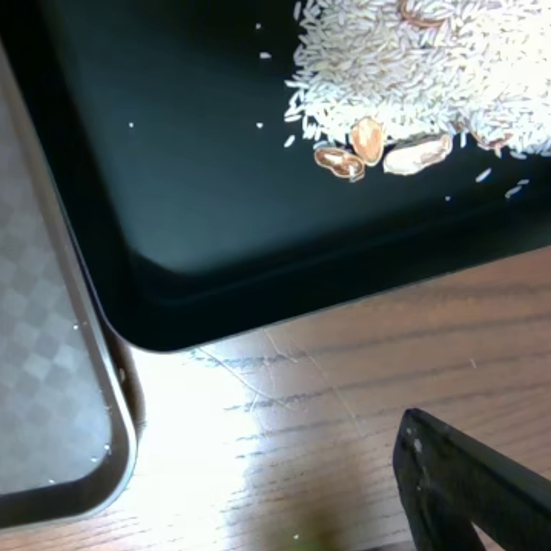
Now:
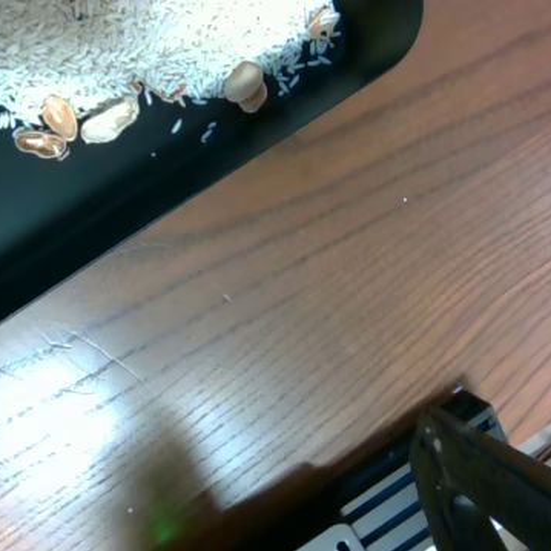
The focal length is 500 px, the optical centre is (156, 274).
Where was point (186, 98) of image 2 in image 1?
[505, 149]
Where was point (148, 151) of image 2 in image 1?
[443, 193]
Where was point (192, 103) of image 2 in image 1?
[510, 155]
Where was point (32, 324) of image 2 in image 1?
[267, 330]
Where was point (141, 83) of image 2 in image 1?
[463, 124]
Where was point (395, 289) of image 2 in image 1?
out of view
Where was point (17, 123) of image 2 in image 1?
[322, 137]
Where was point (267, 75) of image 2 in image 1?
out of view
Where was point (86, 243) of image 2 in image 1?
[353, 269]
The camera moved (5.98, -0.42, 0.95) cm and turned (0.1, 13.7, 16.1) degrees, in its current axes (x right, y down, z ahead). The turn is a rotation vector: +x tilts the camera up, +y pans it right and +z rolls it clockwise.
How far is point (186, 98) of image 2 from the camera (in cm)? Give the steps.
Same point in image 1: (505, 149)
Lens distortion: small
Corrected for the turn = (505, 149) rotated by (-0.1, -13.7, -16.1) degrees = (311, 98)
Disparity in x = 311 - 186 = 125 px
Pixels from centre = 311 - 156 = 155 px
Depth = (focal length · move right - pixels from centre · move ahead) / disparity = (500 · 5.98 - 155 · 0.95) / 125 = (2990 - 147.25) / 125 = 2842.75 / 125 = 22.7 cm
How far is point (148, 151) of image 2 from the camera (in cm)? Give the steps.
Same point in image 1: (443, 193)
Lens distortion: small
Corrected for the turn = (443, 193) rotated by (-0.1, -13.7, -16.1) degrees = (273, 148)
Disparity in x = 273 - 148 = 125 px
Pixels from centre = 273 - 156 = 117 px
Depth = (focal length · move right - pixels from centre · move ahead) / disparity = (500 · 5.98 - 117 · 0.95) / 125 = (2990 - 111.15) / 125 = 2878.85 / 125 = 23.0 cm
